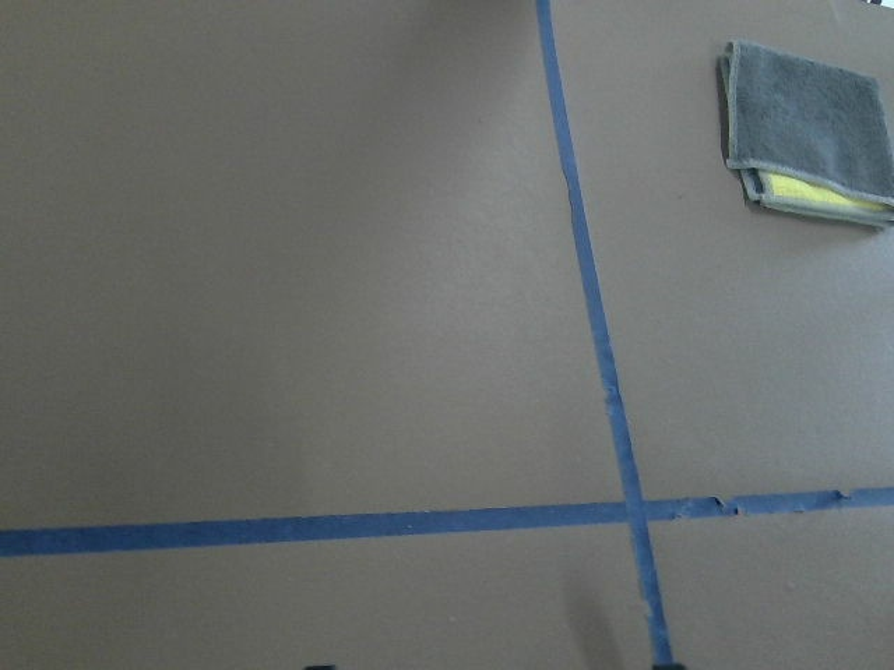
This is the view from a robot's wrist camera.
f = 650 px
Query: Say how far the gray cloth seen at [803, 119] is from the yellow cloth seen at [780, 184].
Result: around 65 mm
